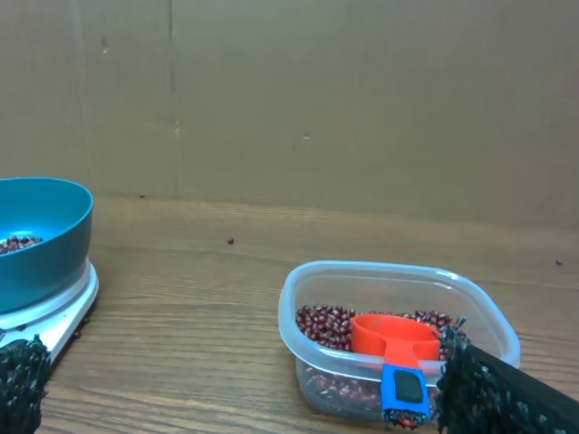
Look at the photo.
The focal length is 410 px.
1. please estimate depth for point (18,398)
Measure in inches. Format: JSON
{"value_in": 3.1}
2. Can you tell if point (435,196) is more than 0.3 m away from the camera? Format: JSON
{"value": true}
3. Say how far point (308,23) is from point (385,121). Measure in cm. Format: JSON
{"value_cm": 17.0}
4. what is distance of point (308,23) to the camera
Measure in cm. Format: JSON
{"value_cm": 52.6}
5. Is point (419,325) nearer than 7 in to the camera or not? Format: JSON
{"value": false}
